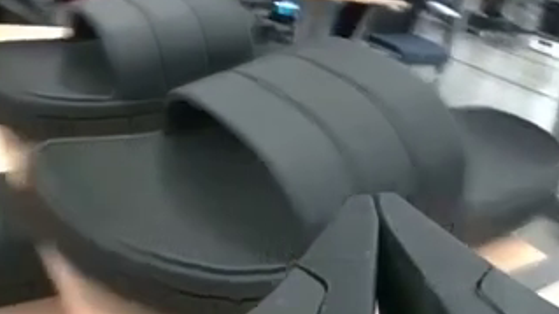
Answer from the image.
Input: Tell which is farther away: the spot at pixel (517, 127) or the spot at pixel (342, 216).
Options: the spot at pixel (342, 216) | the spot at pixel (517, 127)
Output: the spot at pixel (517, 127)
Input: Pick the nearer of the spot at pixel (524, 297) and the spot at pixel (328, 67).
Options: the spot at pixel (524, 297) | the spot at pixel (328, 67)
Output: the spot at pixel (524, 297)
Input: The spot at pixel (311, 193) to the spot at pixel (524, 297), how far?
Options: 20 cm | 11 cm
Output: 11 cm
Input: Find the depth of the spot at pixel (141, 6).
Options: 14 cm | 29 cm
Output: 29 cm
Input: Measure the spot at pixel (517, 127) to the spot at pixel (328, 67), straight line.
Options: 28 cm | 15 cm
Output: 15 cm
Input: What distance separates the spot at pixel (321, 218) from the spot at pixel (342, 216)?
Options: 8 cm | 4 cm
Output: 8 cm
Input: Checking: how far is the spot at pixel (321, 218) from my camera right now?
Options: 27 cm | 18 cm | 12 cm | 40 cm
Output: 18 cm
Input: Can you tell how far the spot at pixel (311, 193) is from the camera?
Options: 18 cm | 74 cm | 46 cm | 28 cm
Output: 18 cm
